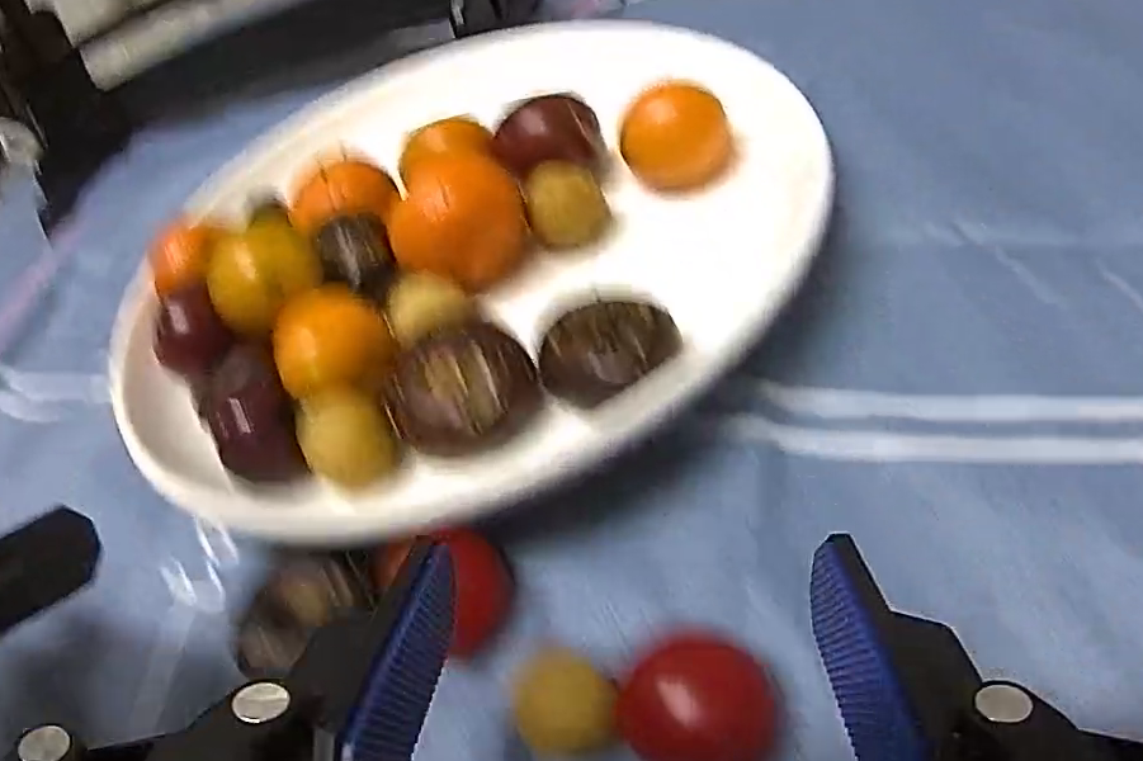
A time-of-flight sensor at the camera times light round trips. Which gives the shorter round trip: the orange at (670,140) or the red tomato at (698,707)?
the red tomato
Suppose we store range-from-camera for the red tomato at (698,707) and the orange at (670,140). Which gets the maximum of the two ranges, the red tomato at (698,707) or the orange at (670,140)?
the orange
